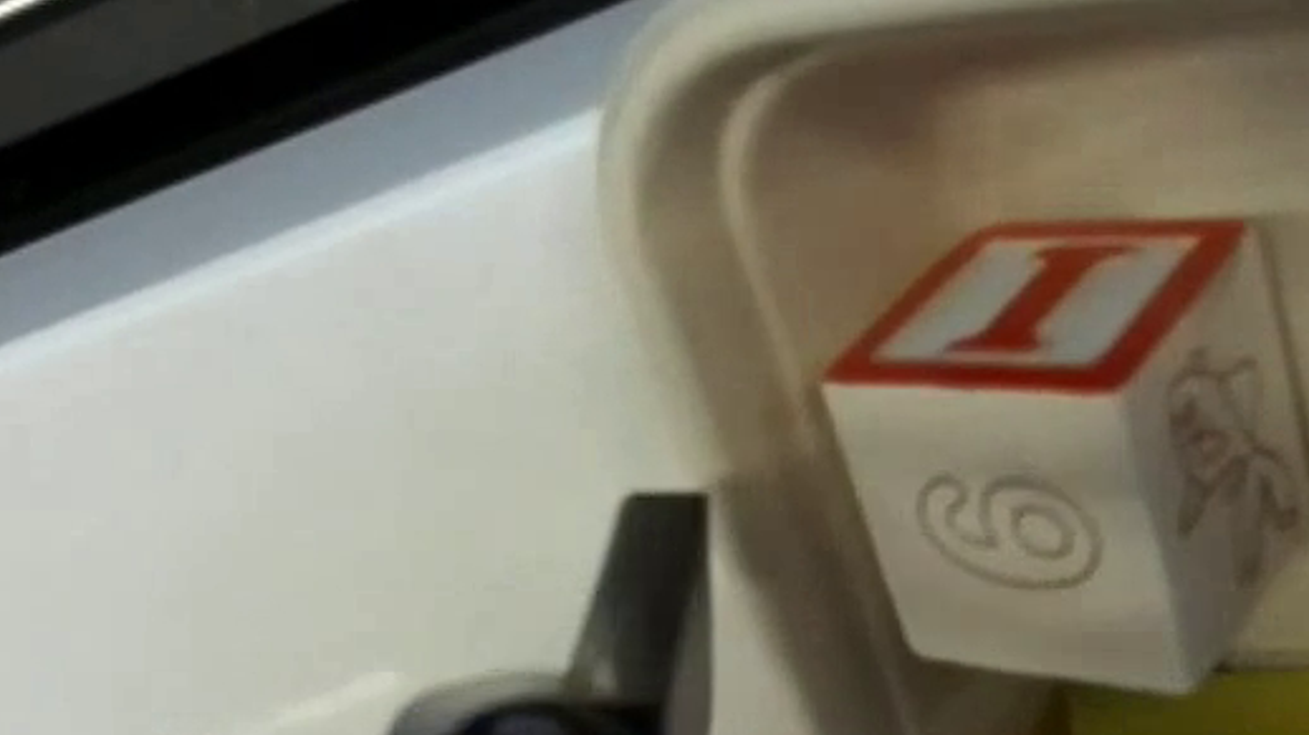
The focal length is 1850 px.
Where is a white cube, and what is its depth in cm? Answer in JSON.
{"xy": [1057, 390], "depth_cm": 13.9}
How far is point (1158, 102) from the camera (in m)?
0.148
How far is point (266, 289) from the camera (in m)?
0.185
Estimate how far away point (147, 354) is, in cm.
18.9
